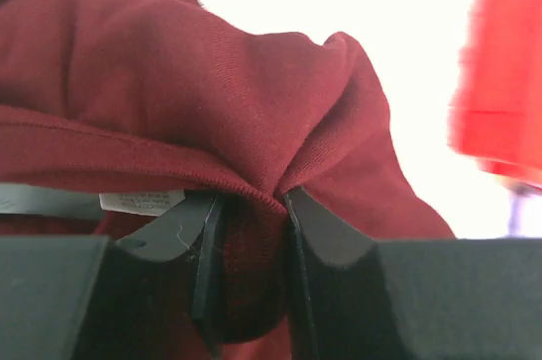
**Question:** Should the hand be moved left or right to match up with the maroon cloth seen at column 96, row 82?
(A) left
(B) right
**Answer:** (A)

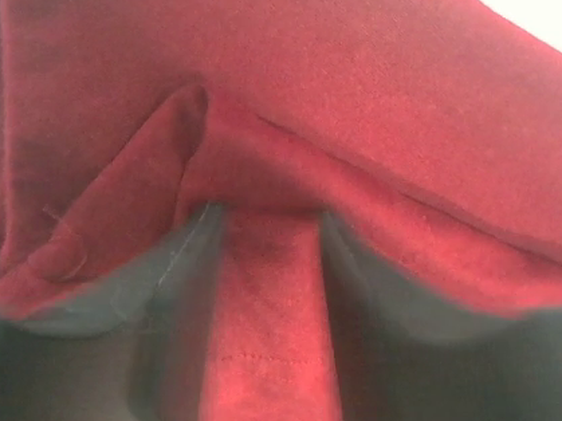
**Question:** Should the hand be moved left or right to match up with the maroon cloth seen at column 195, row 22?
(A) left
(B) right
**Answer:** (A)

